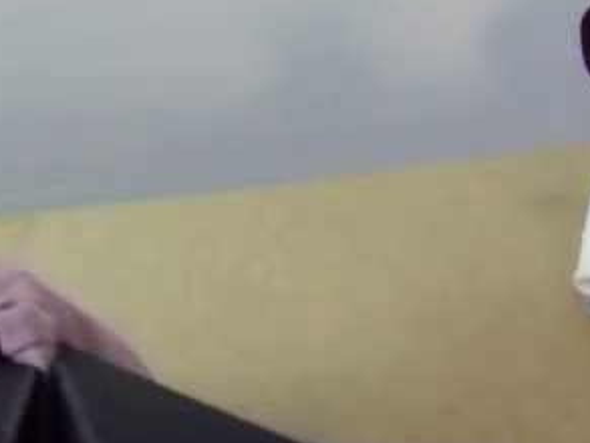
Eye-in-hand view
Query: How far from the camera would you say the spot at pixel (x=365, y=274) is (centimetres)?
Result: approx. 32.6 cm
Query: How far from the camera would you say the spot at pixel (x=311, y=262) is (centimetres)?
Result: approx. 33.6 cm
Query: How far from the camera would you say the spot at pixel (x=373, y=101) is (centimetres)?
Result: approx. 45.1 cm
Query: How far from the camera would you say the spot at pixel (x=425, y=208) is (centimetres)?
Result: approx. 35.1 cm
Query: How far from the camera would you say the spot at pixel (x=135, y=429) is (centimetres)?
Result: approx. 6.3 cm
